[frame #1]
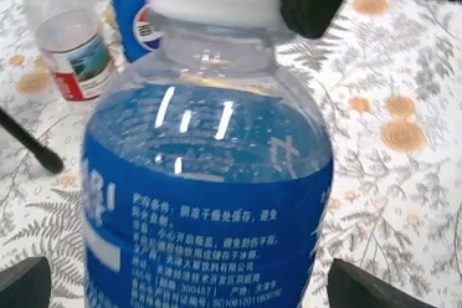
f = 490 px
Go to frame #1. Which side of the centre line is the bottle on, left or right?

Left

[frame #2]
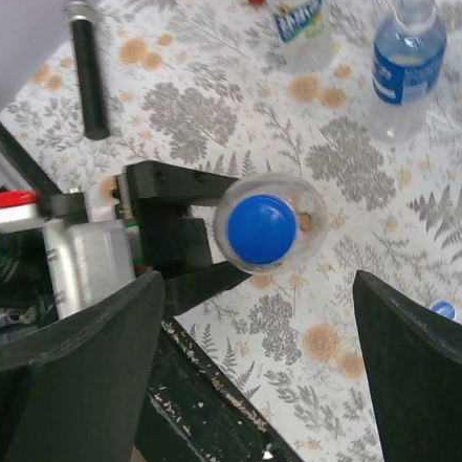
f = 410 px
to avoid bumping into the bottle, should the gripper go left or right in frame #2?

Left

